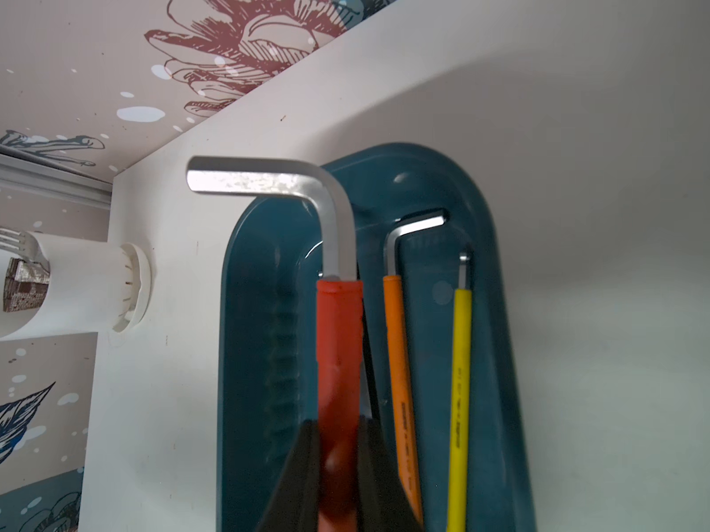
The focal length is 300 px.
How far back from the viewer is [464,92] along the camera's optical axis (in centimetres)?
19.2

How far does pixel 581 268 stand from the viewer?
0.15 meters

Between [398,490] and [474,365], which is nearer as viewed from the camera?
[398,490]

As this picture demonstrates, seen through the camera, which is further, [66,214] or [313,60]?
[66,214]

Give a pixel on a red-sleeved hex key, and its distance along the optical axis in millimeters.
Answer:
[339,350], 77 millimeters

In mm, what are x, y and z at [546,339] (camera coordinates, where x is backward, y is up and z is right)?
(-157, -34, 95)

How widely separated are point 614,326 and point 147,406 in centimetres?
45.0

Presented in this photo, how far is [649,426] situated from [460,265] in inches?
3.88

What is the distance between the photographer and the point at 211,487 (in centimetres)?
27.6

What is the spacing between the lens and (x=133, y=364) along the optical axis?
1.258 ft

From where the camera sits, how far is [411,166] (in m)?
0.14

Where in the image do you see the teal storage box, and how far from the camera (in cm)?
[240, 322], 19.3 cm

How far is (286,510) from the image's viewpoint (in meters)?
0.06

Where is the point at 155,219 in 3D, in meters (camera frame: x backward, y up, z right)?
(-0.393, 0.061, -0.276)

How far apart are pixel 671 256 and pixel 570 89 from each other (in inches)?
3.51

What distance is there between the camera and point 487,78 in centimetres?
18.6

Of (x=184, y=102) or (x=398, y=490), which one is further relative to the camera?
(x=184, y=102)

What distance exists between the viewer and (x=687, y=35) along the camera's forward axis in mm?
143

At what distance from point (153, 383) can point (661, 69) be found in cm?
49.0
